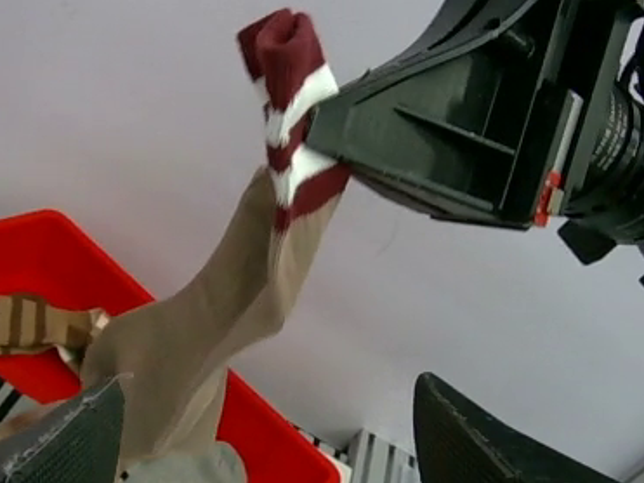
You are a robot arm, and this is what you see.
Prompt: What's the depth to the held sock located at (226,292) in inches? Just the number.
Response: 9.6

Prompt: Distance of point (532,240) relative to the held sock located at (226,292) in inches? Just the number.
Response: 21.0

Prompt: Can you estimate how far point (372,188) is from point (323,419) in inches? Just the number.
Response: 25.5

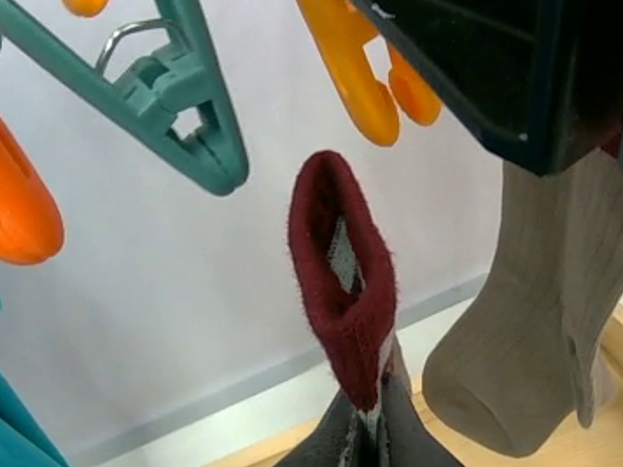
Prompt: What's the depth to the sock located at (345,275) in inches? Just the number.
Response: 5.0

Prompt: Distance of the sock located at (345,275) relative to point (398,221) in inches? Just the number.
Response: 19.8

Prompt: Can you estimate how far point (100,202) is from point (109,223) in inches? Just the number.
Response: 0.7

